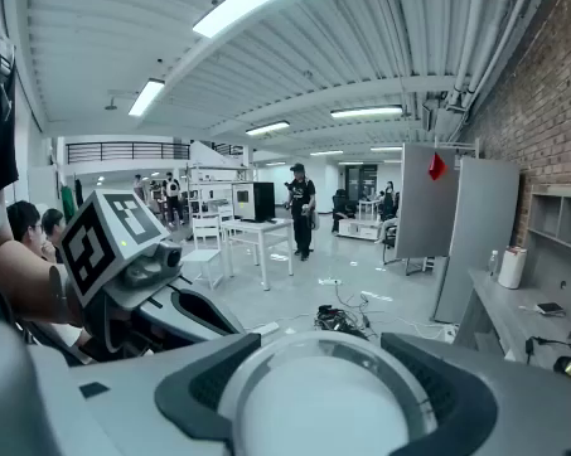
Question: What's the distance to the spot at (197, 150) from the camera position? No need to be exact. Write numbers in words.
Answer: five hundred centimetres

Question: Is the spot at (359, 136) or is the spot at (207, 349) the farther one from the camera?
Answer: the spot at (359, 136)

Question: From the camera's viewpoint, is the spot at (453, 324) closer in than the spot at (419, 353)? Reply YES or NO.
Answer: NO

Question: What's the distance to the spot at (300, 146) from the camera position? No need to be exact. Write numbers in words.
Answer: five hundred twenty-seven centimetres

